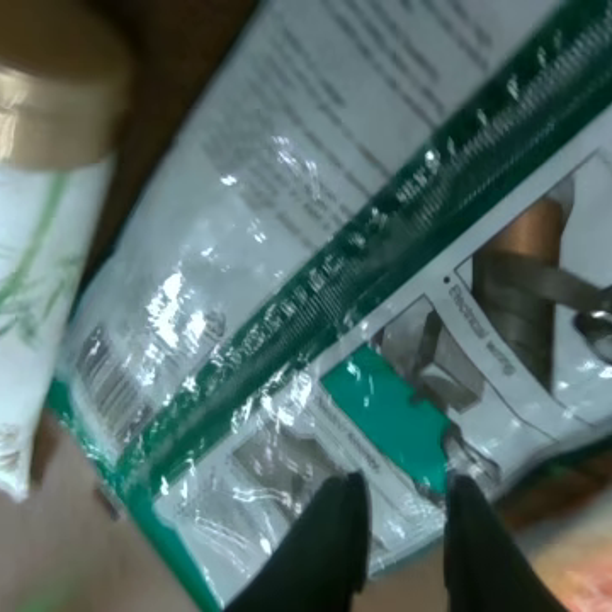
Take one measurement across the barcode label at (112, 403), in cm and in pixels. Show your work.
Actual size ≈ 3.6 cm
Opposite edges: (82, 347), (132, 438)
Size in the image = √((132 − 82)² + (438 − 347)²) = 104 px
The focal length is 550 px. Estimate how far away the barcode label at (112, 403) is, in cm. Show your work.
Distance from the camera = focal length × actual size ÷ size in the image = 550 × 3.6 ÷ 104 = 19.0 cm
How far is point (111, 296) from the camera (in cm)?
17.4
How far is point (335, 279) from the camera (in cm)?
13.6
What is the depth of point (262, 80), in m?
0.130
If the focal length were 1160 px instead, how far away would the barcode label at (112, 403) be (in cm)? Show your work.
Distance from the camera = focal length × actual size ÷ size in the image = 1160 × 3.6 ÷ 104 = 40.2 cm
